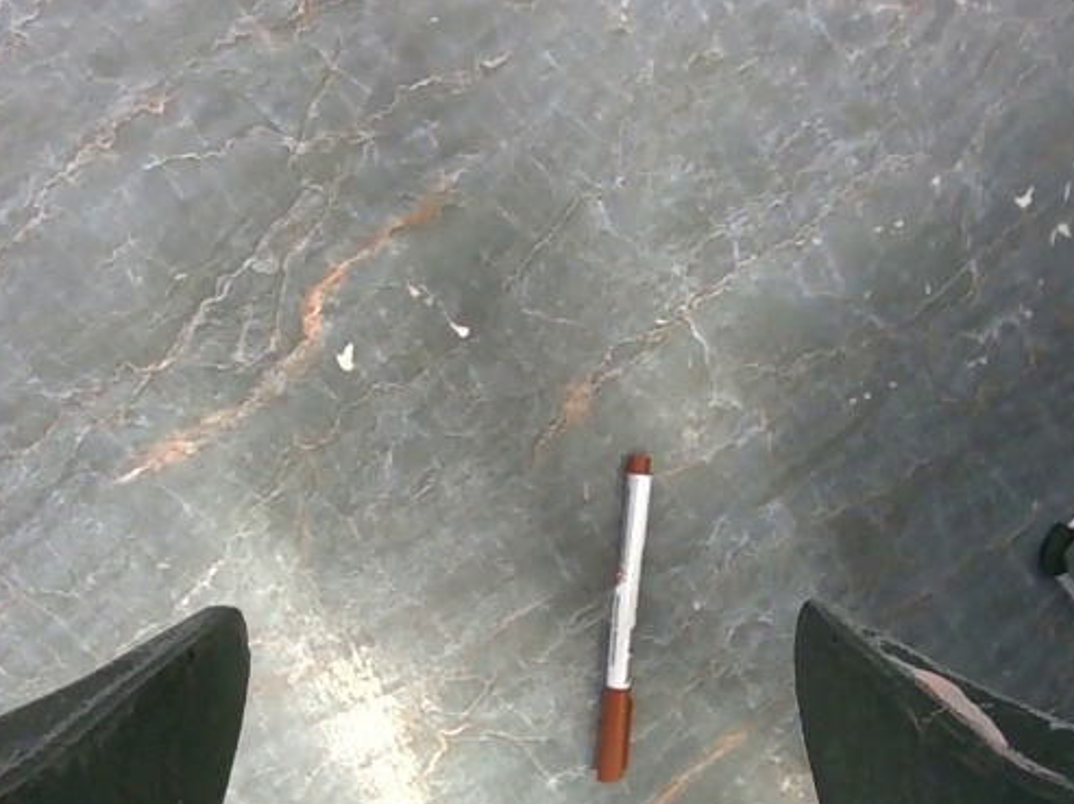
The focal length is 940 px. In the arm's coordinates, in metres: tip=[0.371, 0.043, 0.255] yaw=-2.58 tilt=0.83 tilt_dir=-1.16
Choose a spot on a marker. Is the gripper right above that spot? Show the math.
Marker: at (613, 726)
Where the gripper would land: (427, 511)
Error right in the image ≈ 0.079 m
Error up in the image ≈ -0.094 m
Image right, in the arm's axes = (cos(yaw), sin(yaw)) = (cos(-2.58), sin(-2.58)) = (-0.846, -0.533)
Image up, in the arm's axes = (-sin(yaw), cos(yaw)) = (0.533, -0.846)
Move = error right × image right + error up × image up = 0.079 × (-0.846, -0.533) + (-0.094) × (0.533, -0.846) = (-0.117, 0.037) m
Goal = tip + move = (0.371, 0.043) + (-0.117, 0.037) = (0.254, 0.080) m
Length of the move = √((-0.117)² + 0.037²) = 0.123 m
Lined up (within 0.02 m)? 0.123 ≥ 0.02, so no
